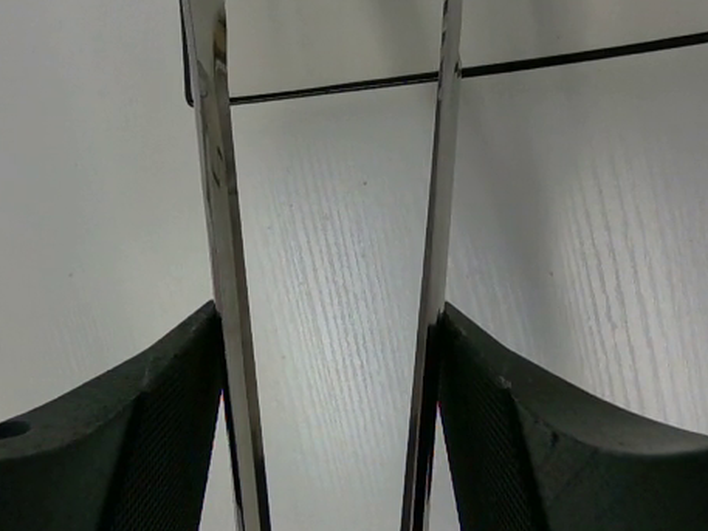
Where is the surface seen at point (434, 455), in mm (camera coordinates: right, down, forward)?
(33, 78, 255)

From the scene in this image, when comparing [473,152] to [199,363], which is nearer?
[199,363]

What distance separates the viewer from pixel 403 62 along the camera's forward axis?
0.220m

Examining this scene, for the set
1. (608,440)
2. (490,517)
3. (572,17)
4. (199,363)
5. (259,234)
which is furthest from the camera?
(259,234)

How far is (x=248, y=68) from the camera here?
237 mm

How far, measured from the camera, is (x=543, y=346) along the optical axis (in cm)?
23.2

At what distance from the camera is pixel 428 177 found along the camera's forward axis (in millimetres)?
229

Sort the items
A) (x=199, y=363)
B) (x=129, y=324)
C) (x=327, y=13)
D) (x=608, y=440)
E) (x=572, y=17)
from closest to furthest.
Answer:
(x=608, y=440), (x=199, y=363), (x=572, y=17), (x=327, y=13), (x=129, y=324)

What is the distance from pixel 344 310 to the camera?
252mm

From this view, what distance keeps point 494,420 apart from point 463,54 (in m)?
0.156

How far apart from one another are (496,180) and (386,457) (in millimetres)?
125

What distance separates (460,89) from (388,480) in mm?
165

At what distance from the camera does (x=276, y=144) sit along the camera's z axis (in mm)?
243

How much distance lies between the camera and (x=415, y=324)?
0.802 ft

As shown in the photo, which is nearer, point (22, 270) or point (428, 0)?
point (428, 0)

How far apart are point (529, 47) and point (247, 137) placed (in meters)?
0.114

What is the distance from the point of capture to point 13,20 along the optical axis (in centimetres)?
26.5

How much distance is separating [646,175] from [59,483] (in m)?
0.204

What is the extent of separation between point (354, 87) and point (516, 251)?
0.087m

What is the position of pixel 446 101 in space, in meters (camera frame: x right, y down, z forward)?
(0.034, -0.061, 0.221)

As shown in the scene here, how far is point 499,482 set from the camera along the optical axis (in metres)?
0.092

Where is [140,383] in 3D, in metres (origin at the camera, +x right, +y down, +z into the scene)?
(-0.033, 0.018, 0.095)

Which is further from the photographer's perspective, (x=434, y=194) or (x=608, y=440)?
(x=434, y=194)
